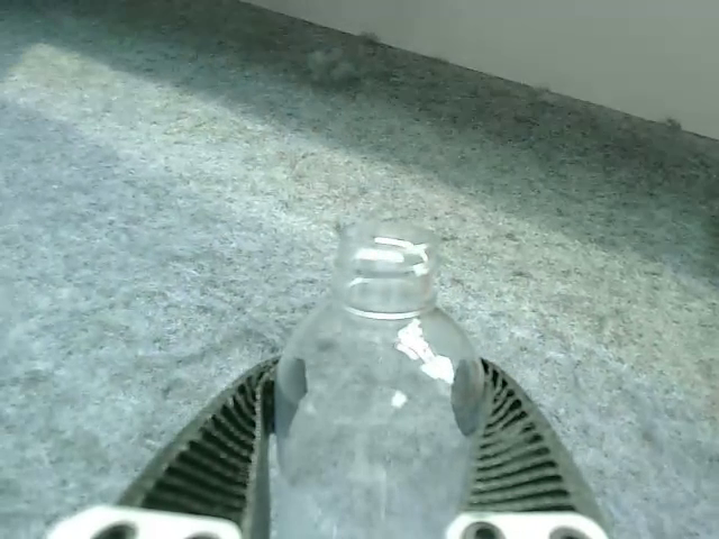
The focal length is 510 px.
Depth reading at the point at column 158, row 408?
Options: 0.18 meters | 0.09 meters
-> 0.18 meters
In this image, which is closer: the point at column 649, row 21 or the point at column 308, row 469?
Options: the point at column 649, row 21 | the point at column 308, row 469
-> the point at column 308, row 469
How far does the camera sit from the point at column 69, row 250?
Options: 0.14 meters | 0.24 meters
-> 0.24 meters
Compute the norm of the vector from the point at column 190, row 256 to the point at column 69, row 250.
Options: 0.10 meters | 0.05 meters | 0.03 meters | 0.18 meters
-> 0.05 meters
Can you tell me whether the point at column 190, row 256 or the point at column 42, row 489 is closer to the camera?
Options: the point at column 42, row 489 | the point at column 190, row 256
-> the point at column 42, row 489
